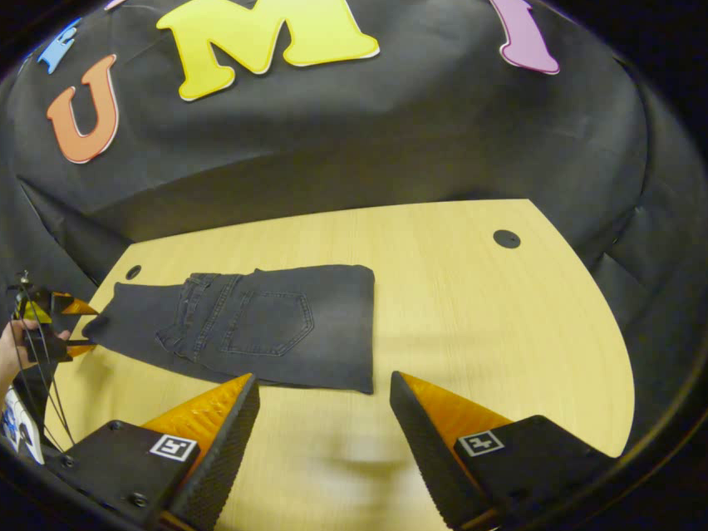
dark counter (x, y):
Not in view
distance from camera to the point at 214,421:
8.5 cm
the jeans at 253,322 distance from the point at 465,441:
31.3 cm
